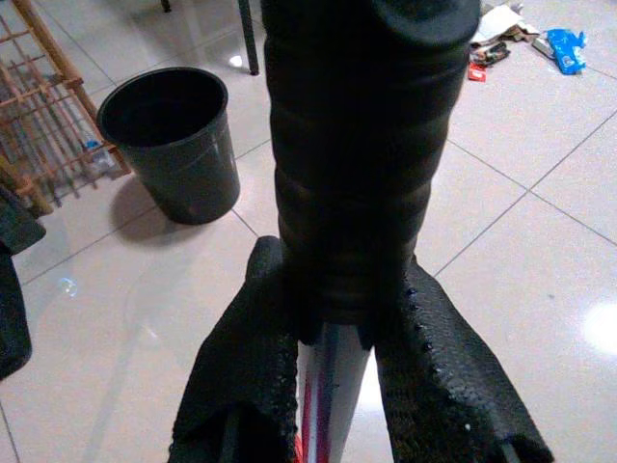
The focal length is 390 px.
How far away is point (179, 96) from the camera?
870mm

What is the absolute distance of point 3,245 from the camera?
2.828 feet

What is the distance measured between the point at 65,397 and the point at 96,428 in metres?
0.092

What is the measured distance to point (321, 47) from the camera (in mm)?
65

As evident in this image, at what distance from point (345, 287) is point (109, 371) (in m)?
0.818

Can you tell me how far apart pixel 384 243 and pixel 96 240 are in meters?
0.987

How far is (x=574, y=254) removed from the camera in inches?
32.72

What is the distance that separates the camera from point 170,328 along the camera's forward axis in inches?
30.80

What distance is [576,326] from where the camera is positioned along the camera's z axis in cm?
74.0

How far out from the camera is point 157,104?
86.7cm

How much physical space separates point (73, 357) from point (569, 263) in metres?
1.031

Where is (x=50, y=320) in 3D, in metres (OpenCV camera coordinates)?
(-0.535, 0.197, 0.803)

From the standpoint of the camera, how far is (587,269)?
2.654 ft

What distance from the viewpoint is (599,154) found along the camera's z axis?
3.231 feet

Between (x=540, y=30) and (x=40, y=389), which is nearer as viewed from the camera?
(x=40, y=389)

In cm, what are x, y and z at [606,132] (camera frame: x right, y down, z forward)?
(79.5, -24.8, 102.7)

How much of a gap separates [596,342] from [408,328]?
2.822 feet

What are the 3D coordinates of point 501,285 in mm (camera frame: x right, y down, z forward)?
(401, 122, 798)

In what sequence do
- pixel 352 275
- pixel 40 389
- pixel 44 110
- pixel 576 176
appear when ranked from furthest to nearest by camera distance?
pixel 44 110
pixel 576 176
pixel 40 389
pixel 352 275

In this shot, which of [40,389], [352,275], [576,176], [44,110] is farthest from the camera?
[44,110]

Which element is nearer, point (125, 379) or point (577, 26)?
point (125, 379)

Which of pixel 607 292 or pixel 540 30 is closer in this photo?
pixel 607 292
